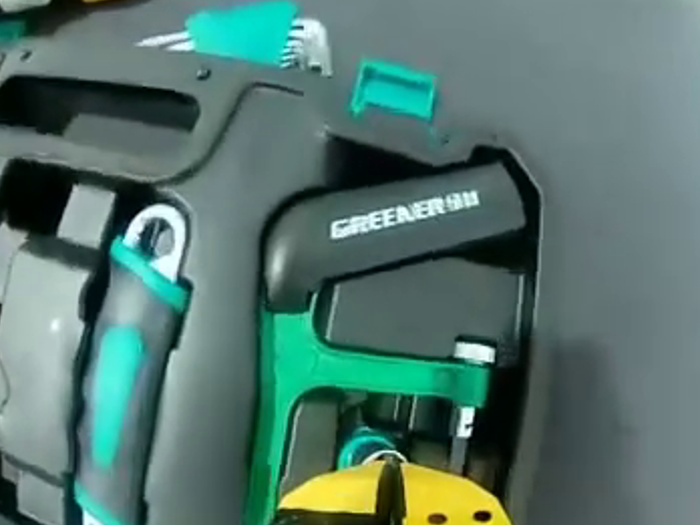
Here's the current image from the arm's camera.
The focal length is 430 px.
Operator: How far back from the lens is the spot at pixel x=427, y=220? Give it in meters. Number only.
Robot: 0.139
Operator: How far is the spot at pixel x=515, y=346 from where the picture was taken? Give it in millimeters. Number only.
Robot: 137
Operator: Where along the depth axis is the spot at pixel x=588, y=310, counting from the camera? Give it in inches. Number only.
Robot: 6.9
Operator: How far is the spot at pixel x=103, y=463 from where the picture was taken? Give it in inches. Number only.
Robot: 4.2
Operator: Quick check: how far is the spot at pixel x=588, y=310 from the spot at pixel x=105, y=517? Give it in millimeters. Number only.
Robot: 214
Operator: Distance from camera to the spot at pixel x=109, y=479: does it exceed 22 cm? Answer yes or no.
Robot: No
